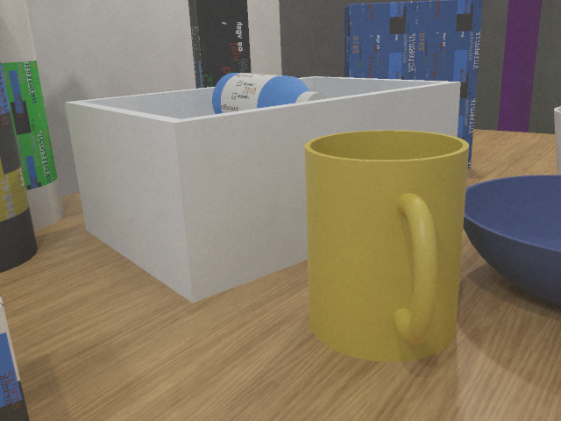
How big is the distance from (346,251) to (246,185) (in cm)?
11.3

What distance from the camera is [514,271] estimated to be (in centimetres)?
30.6

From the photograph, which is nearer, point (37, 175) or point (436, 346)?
point (436, 346)

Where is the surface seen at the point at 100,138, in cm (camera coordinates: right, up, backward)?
(-14.2, 5.7, -41.3)

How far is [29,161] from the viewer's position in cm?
48.8

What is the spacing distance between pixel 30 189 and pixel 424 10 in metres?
0.47

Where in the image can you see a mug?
(379, 241)

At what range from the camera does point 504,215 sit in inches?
15.87

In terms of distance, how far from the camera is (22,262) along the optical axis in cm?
42.6

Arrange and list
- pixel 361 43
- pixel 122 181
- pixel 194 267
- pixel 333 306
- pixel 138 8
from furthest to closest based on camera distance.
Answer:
pixel 138 8 → pixel 361 43 → pixel 122 181 → pixel 194 267 → pixel 333 306

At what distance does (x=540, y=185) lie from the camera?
412mm

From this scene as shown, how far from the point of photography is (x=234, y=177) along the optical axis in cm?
34.9

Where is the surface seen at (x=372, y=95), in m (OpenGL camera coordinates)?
(0.073, 0.092, -0.417)

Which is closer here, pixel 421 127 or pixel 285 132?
pixel 285 132

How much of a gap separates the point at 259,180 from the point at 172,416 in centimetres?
17.1

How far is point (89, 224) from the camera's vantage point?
48.5 cm

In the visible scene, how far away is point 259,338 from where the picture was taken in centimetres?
30.4

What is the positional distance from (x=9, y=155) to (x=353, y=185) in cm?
29.2
